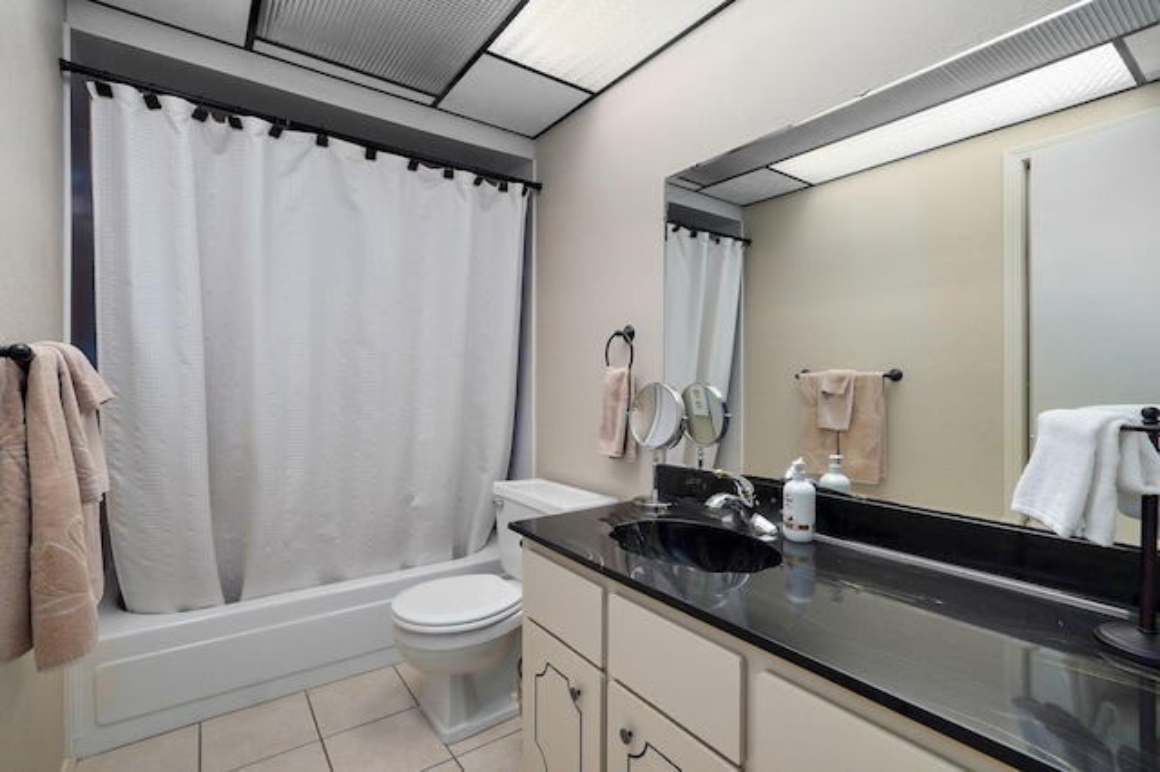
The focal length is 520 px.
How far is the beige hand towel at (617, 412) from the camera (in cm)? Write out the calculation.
Edge pixels: (617, 367), (613, 459)
Physical size ≈ 36.5 cm
Apparent size = √((617 - 613)² + (459 - 367)²) = 92 px
Distance from the camera = focal length · physical size / apparent size = 520 · 36.5 / 92 = 206.3 cm
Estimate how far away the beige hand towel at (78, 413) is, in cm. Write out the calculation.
Edge pixels: (57, 342), (102, 499)
Physical size ≈ 38.6 cm
Apparent size = √((102 - 57)² + (499 - 342)²) = 163 px
Distance from the camera = focal length · physical size / apparent size = 520 · 38.6 / 163 = 123.1 cm
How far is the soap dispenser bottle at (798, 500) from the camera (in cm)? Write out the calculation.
Edge pixels: (800, 457), (798, 543)
Physical size ≈ 21.4 cm
Apparent size = √((800 - 798)² + (543 - 457)²) = 86 px
Distance from the camera = focal length · physical size / apparent size = 520 · 21.4 / 86 = 129.4 cm
